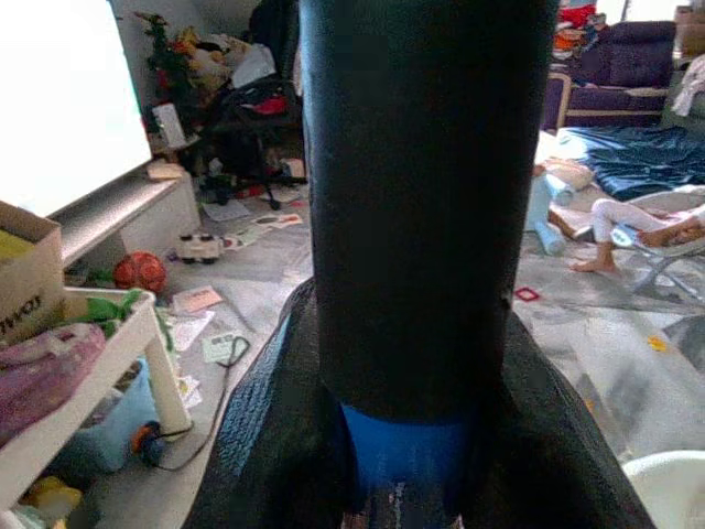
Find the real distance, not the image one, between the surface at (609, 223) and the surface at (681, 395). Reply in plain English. About 26.8in apart.
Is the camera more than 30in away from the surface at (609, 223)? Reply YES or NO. YES
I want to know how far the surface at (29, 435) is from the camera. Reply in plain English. It's roughly 26.8in from the lens.
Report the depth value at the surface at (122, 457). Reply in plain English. Approximately 41.3in.
